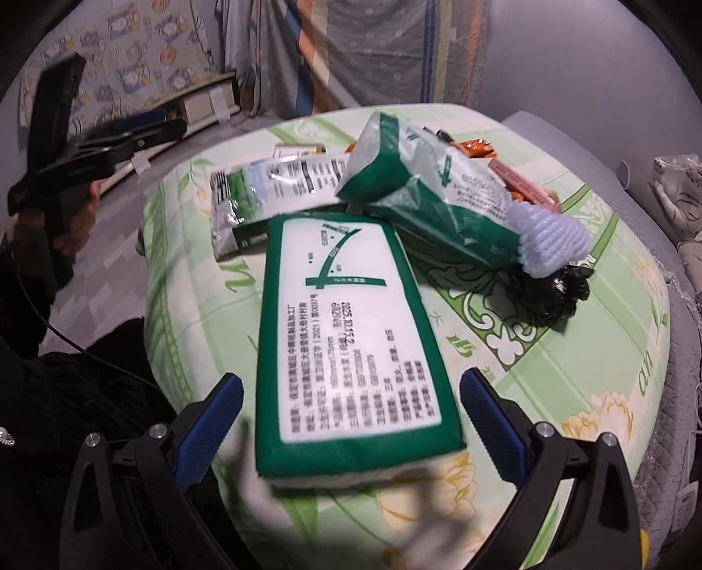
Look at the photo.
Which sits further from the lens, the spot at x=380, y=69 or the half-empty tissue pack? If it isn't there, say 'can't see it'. The spot at x=380, y=69.
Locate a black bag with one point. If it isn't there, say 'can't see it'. x=557, y=290
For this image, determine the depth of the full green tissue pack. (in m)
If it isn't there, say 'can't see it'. 0.110 metres.
